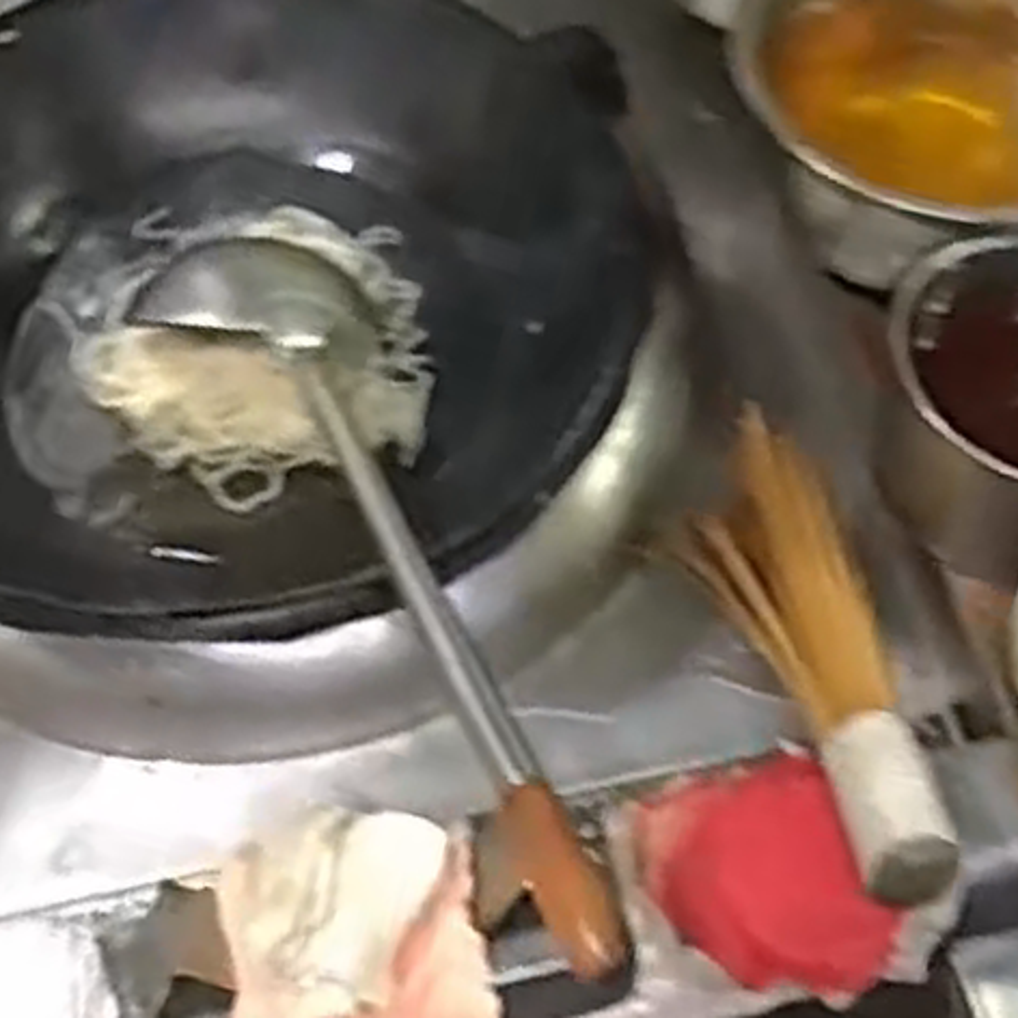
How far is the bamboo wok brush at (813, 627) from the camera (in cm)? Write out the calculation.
Edge pixels: (734, 488), (955, 880)
Actual size across the view ≈ 24.6 cm
Apparent size = √((955 - 734)² + (880 - 488)²) = 450 px
Focal length ≈ 1580 px
Depth = focal length × actual size / apparent size = 1580 × 24.6 / 450 = 86.4 cm
